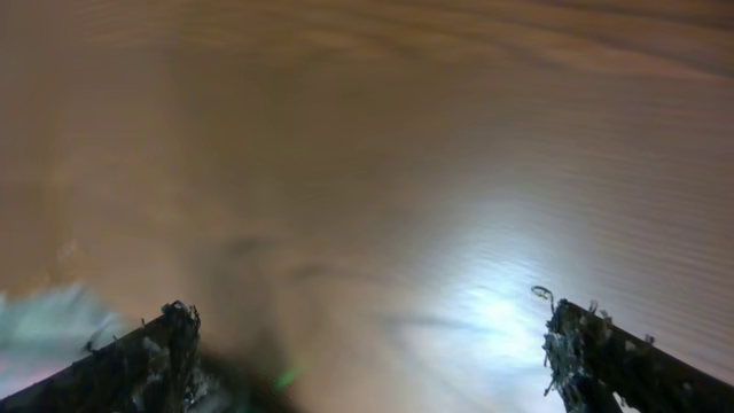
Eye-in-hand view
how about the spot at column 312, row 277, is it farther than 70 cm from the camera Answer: no
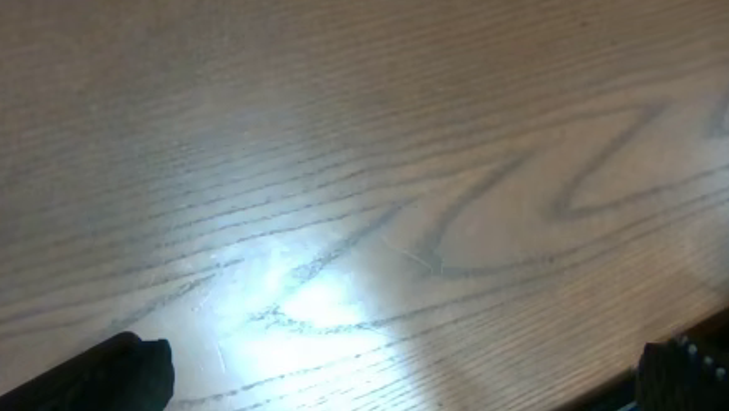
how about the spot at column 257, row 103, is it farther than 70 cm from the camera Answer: no
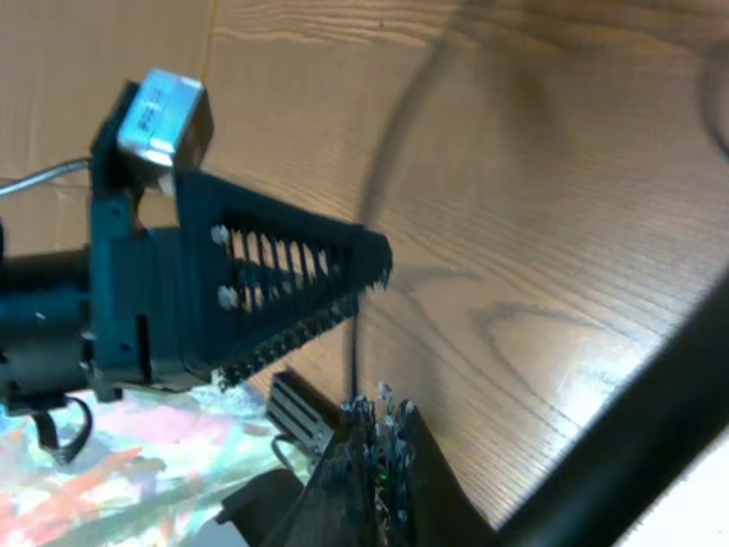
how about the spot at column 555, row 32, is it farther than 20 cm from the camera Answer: yes
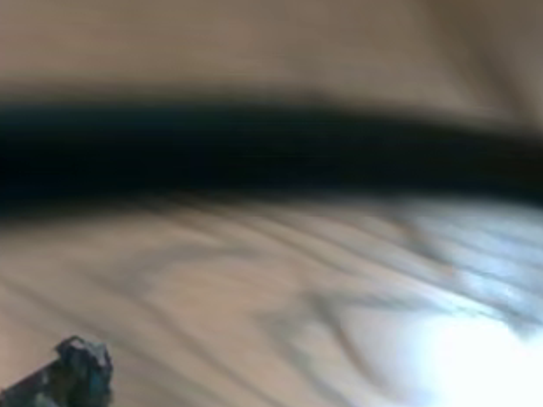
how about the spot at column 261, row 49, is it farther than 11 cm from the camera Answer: yes
